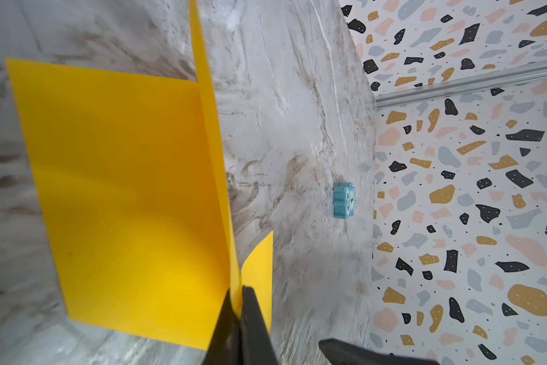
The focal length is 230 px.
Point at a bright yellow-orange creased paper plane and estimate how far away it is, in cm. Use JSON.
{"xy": [94, 131], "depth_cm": 10.3}
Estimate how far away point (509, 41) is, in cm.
49.5
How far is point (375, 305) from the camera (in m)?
0.65
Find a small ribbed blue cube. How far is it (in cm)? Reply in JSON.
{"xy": [342, 190], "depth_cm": 36.8}
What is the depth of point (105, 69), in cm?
11.4
